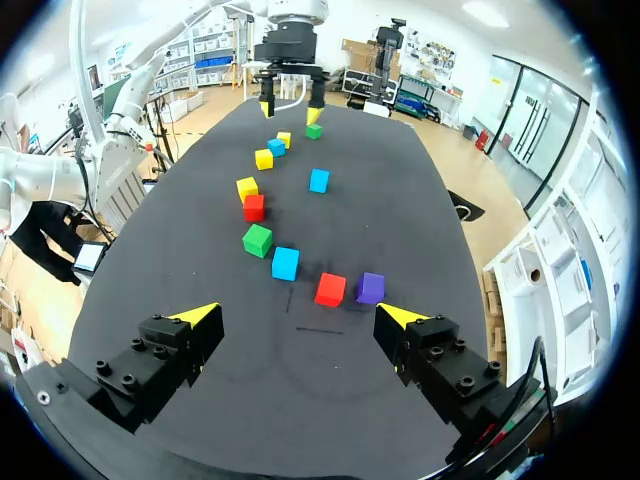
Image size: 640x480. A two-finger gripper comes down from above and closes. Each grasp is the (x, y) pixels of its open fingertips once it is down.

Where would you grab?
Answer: [[237, 250], [279, 236]]

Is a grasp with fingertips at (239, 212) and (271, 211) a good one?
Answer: Yes

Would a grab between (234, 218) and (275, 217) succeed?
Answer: Yes

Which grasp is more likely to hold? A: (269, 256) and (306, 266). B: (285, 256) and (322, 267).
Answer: A

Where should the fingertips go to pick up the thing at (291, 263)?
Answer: [[267, 264], [305, 271]]

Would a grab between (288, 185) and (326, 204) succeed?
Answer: No

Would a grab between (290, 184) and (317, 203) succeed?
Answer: No

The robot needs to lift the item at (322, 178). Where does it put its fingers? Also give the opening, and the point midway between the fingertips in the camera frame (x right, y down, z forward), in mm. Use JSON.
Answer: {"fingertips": [[305, 181], [332, 187]], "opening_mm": 51, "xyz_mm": [22, -91, 384]}

